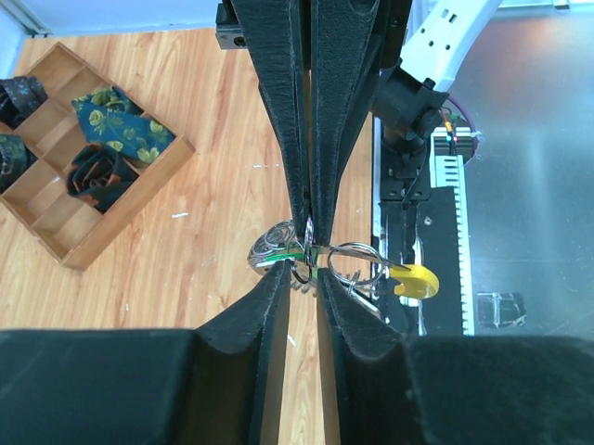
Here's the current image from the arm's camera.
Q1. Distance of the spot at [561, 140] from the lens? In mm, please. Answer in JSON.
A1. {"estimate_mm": 523}

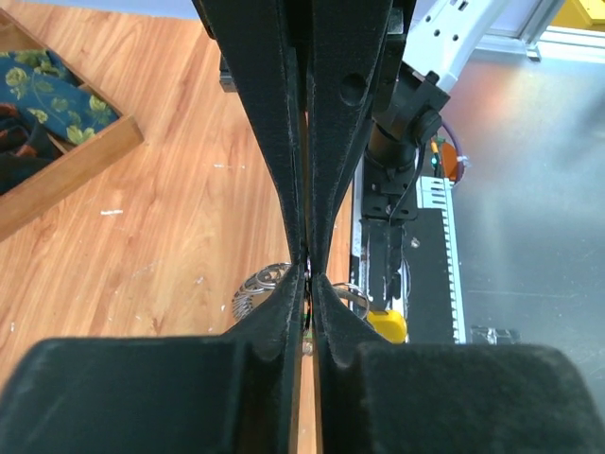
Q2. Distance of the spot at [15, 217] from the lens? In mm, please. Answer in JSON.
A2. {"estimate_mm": 418}

